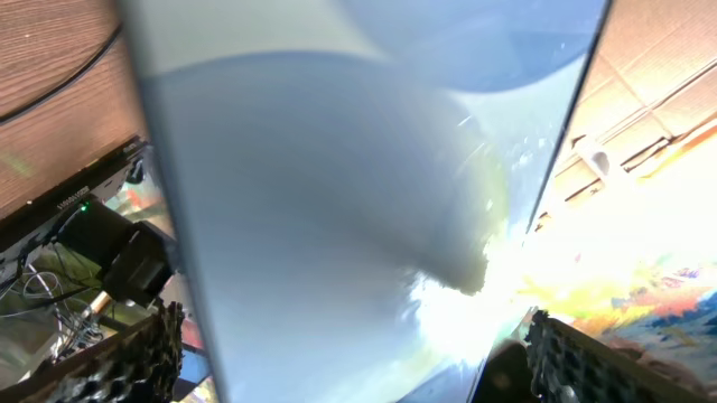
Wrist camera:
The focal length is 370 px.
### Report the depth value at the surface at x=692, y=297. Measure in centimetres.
105.3 cm

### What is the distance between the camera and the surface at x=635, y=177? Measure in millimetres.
882 mm

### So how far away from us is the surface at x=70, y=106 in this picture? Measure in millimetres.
331 mm

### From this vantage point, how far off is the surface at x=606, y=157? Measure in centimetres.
87.1 cm

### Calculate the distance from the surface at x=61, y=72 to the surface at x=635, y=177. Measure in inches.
43.0 in

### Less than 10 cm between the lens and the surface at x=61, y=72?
no

